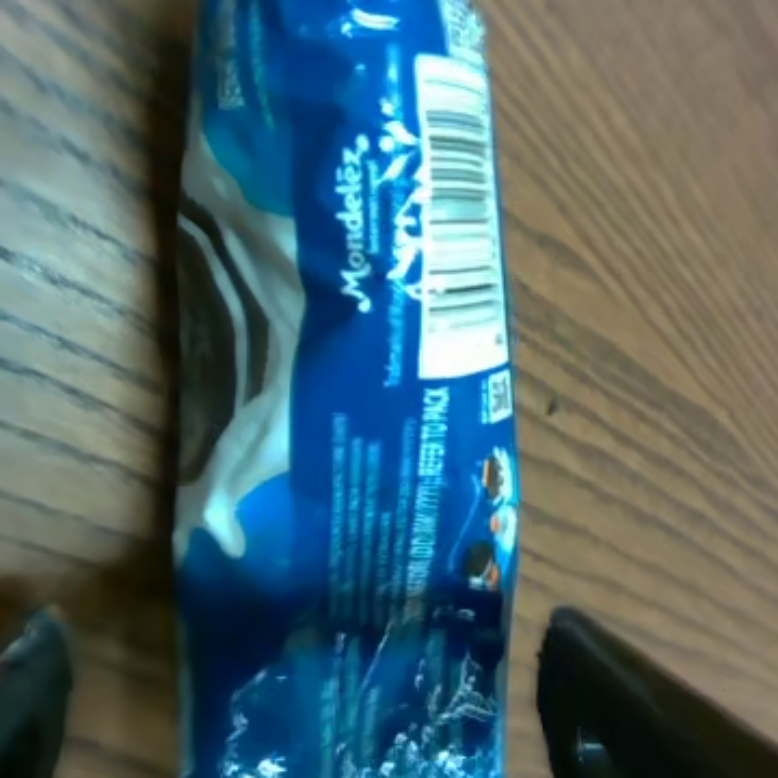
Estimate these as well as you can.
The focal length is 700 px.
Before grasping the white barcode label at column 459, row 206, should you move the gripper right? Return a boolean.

True

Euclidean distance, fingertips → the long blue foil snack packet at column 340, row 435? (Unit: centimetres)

3

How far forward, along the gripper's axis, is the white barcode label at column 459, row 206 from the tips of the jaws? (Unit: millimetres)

17

